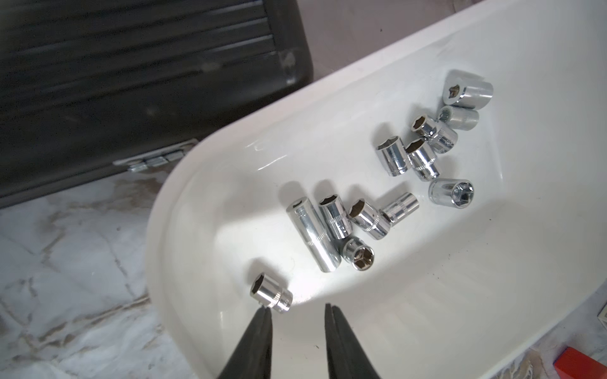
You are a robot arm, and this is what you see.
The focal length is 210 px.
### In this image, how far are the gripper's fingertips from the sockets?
about 61 millimeters

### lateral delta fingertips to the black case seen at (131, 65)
left: 51 millimeters

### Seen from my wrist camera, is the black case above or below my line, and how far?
up: 92 millimeters

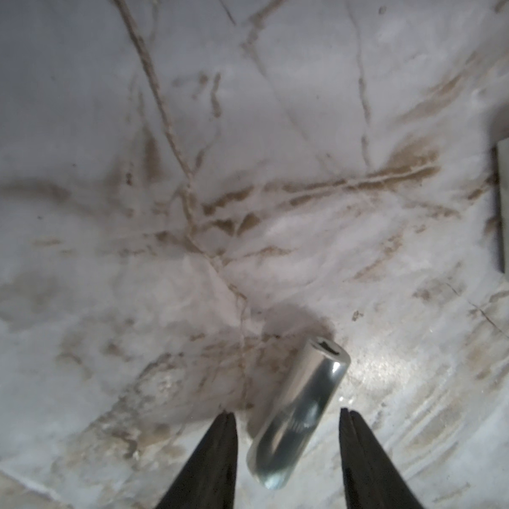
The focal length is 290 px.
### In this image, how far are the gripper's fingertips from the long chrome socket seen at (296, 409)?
about 7 millimeters

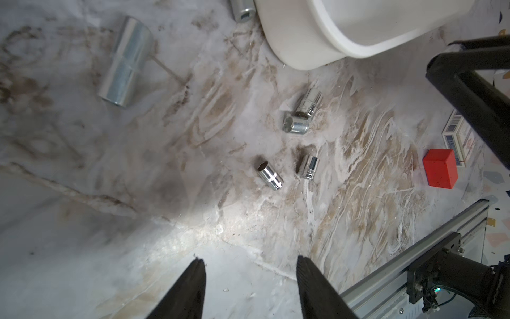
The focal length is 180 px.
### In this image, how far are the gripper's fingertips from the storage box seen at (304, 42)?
about 137 millimeters

